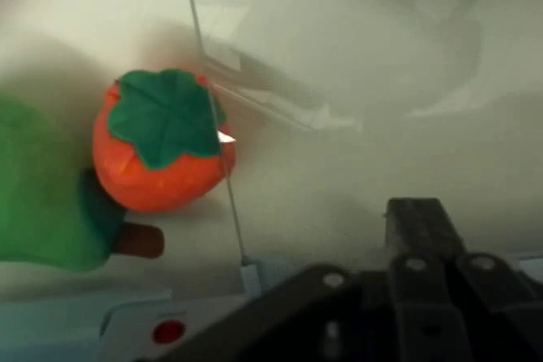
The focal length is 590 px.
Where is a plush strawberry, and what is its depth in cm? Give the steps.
Position in the image: (164, 159)
Edge pixels: (135, 71), (181, 206)
Apparent size = sqrt((181 - 135)^2 + (206 - 71)^2) = 143 px
True size ≈ 5.0 cm
Depth = focal length * true size / apparent size = 590 * 5.0 / 143 = 20.6 cm
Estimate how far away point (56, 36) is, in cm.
23.1
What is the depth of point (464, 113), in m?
0.244
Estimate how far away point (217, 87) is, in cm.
23.9
